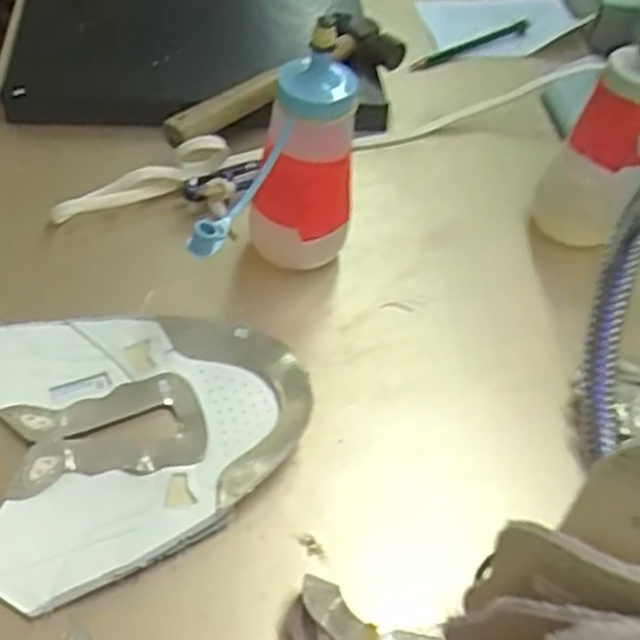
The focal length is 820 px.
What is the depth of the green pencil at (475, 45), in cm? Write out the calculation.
Edges: (409, 68), (528, 25)
True size across the view ≈ 11.6 cm
Apparent size = sqrt((528 - 409)^2 + (68 - 25)^2) = 127 px
Distance = focal length * true size / apparent size = 820 * 11.6 / 127 = 74.9 cm
